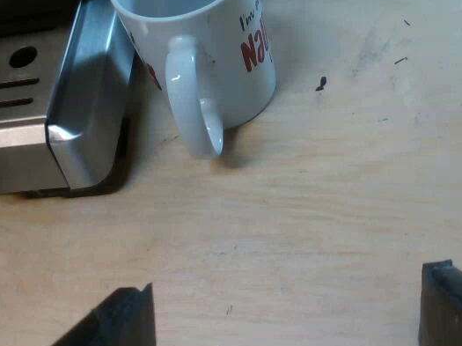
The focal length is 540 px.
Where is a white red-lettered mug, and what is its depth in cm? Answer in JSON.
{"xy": [205, 51], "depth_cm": 29.9}
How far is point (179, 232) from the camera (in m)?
0.32
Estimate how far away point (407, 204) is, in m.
0.31
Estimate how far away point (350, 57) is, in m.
0.38
